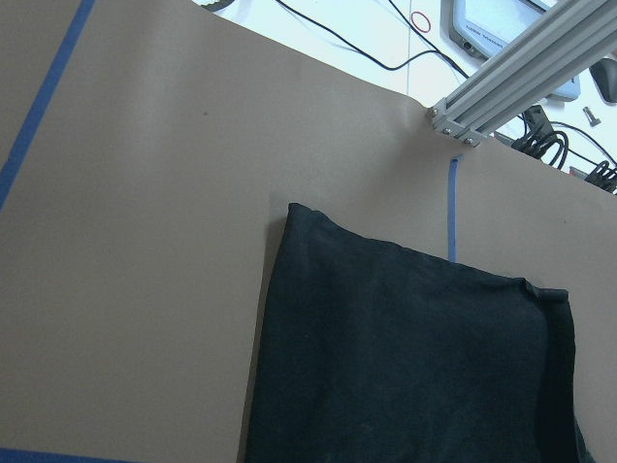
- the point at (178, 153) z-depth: 0.381 metres
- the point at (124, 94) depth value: 0.379 metres
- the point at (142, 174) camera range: 0.362 metres
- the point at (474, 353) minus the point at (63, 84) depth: 0.079 metres
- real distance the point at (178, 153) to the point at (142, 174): 0.036 metres
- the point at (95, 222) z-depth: 0.335 metres
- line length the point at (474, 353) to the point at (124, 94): 0.398 metres
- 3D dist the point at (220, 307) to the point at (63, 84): 0.217 metres
